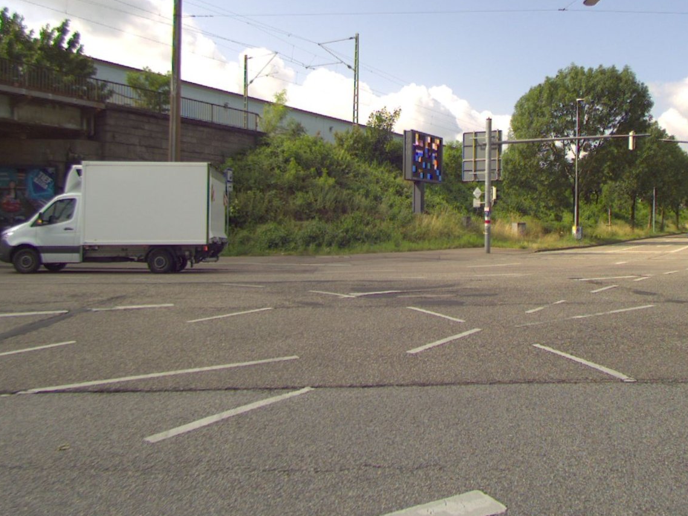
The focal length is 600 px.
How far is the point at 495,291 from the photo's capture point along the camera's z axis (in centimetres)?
1098

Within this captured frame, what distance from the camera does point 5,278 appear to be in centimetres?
1591

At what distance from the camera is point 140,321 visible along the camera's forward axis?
829 cm

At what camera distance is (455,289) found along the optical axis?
1139 cm

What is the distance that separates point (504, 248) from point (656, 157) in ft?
128

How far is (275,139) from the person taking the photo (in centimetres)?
3410

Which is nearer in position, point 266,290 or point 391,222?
point 266,290

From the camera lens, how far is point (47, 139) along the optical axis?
86.1 ft

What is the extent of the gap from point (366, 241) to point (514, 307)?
1979 cm

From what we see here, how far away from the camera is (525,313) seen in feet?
27.1

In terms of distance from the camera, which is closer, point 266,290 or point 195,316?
point 195,316

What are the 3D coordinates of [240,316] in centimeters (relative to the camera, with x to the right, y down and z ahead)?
(-142, 77, 861)

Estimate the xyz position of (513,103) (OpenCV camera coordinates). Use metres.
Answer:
(13.21, -11.55, 44.93)

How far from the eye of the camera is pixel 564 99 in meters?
41.4

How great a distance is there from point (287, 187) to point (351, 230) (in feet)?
13.8

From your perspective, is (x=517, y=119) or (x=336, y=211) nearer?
(x=336, y=211)

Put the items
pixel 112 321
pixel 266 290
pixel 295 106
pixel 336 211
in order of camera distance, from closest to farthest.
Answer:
pixel 112 321
pixel 266 290
pixel 336 211
pixel 295 106

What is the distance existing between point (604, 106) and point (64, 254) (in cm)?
3628

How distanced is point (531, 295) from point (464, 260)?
1299cm

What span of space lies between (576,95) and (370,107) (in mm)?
14724

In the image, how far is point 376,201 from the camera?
33.3 meters

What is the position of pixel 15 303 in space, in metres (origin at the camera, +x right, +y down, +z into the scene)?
(-5.34, 0.69, 10.38)

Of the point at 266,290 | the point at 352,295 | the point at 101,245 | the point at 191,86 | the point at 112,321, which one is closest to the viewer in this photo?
the point at 112,321
